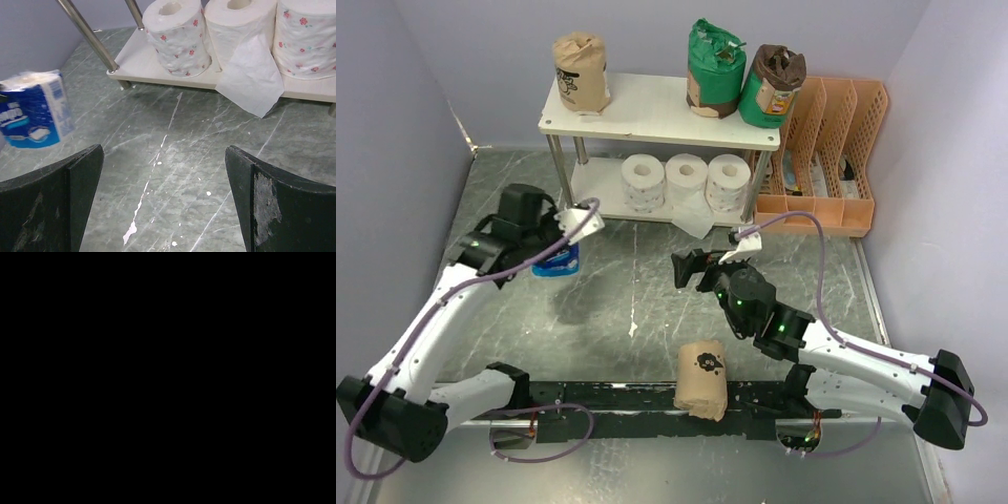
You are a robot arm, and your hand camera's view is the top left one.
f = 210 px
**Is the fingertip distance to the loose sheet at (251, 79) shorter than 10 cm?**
No

